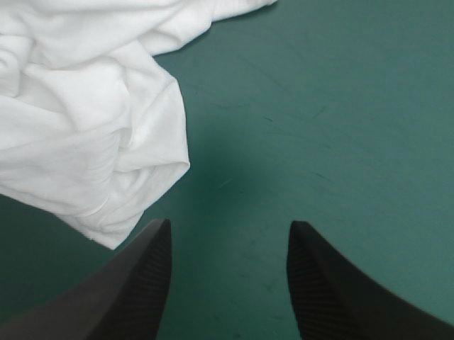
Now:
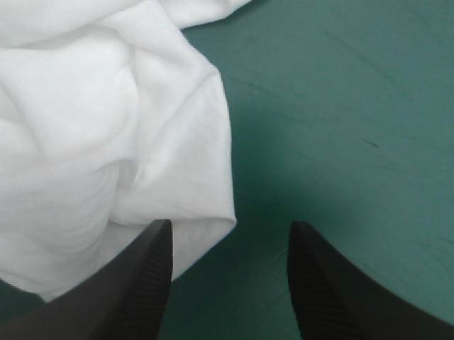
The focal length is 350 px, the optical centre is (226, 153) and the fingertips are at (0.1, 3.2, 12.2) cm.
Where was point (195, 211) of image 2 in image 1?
[165, 158]
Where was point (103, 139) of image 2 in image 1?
[111, 119]
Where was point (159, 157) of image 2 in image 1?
[143, 131]
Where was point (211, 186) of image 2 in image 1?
[175, 146]
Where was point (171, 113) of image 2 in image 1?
[149, 104]
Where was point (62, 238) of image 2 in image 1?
[88, 174]
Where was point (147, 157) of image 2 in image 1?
[136, 130]
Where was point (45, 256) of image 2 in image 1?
[77, 187]
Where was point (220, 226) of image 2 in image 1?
[180, 167]
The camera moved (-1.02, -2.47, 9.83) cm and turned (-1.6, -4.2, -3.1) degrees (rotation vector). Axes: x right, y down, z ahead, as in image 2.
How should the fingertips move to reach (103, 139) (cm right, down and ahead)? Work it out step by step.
Same point in image 1: (111, 119)
Lens distortion: small
With the camera's turn undone = (111, 119) rotated by (1.6, 4.2, 3.1) degrees = (141, 105)
Disparity in x = 141 - 103 = 38 px
Pixels from centre = 141 - 226 = -85 px
Depth = (focal length * move right - pixels from centre * move ahead) / disparity = (350 * (-1.02) - (-85) * 9.83) / 38 = (-357 - (-835.55)) / 38 = 478.55 / 38 = 12.6 cm
Right of the camera = (x - centre x) * depth / focal length = (103 - 226) * 12.6 / 350 = -4.4 cm
Down from the camera = (y - centre y) * depth / focal length = (139 - 153) * 12.6 / 350 = -0.5 cm
From the fingertips = (right, down, depth) - fingertips = (-4.4, -0.5, 12.6) - (0.1, 3.2, 12.2) = (-4.5, -3.7, 0.4) cm
If I closed now, would that point be between the fingertips? no
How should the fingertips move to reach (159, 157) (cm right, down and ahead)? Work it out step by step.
Same point in image 1: (143, 131)
Lens distortion: small
With the camera's turn undone = (143, 131) rotated by (1.6, 4.2, 3.1) degrees = (171, 118)
Disparity in y = 118 - 157 = -39 px
Pixels from centre = 118 - 153 = -35 px
Depth = (focal length * move down - pixels from centre * move ahead) / disparity = (350 * (-2.47) - (-35) * 9.83) / (-39) = (-864.5 - (-344.05)) / (-39) = -520.45 / (-39) = 13.3 cm
Right of the camera = (x - centre x) * depth / focal length = (159 - 226) * 13.3 / 350 = -2.5 cm
Down from the camera = (y - centre y) * depth / focal length = (157 - 153) * 13.3 / 350 = 0.2 cm
From the fingertips = (right, down, depth) - fingertips = (-2.5, 0.2, 13.3) - (0.1, 3.2, 12.2) = (-2.6, -3.0, 1.1) cm
If I closed now, would that point be between the fingertips? no
